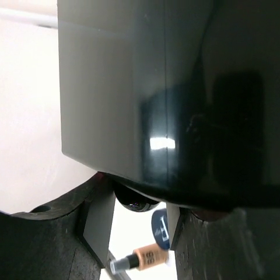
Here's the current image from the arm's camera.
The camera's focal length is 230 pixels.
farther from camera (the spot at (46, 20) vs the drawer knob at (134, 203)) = spot at (46, 20)
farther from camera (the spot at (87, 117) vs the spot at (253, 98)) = spot at (87, 117)
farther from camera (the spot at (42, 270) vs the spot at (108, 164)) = spot at (108, 164)
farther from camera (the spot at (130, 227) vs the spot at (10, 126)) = spot at (10, 126)
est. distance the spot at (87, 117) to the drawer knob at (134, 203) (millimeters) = 56
